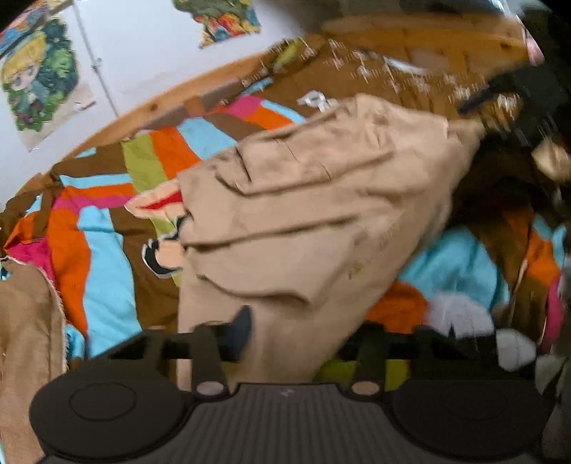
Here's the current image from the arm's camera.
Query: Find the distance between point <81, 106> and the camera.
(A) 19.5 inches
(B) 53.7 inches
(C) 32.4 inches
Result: (A) 19.5 inches
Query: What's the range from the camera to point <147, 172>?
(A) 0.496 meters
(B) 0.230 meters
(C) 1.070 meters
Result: (A) 0.496 meters
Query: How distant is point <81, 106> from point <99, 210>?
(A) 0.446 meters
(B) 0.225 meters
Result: (A) 0.446 meters
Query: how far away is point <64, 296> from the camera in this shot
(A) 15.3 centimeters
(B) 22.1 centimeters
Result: (B) 22.1 centimeters
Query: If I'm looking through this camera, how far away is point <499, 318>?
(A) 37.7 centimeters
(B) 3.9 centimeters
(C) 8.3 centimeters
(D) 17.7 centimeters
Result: (D) 17.7 centimeters
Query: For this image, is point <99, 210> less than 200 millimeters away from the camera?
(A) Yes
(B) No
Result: (B) No
